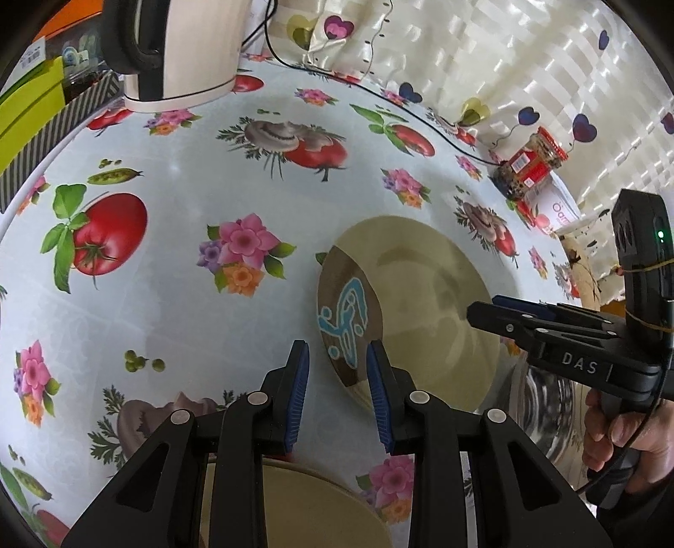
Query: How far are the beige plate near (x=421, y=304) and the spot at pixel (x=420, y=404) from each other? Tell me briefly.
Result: It comes to 4.3 inches.
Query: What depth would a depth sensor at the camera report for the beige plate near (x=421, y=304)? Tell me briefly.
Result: It's roughly 6.8 inches from the lens.
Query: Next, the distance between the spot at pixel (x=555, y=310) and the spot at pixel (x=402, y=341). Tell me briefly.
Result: That's roughly 5.2 inches.
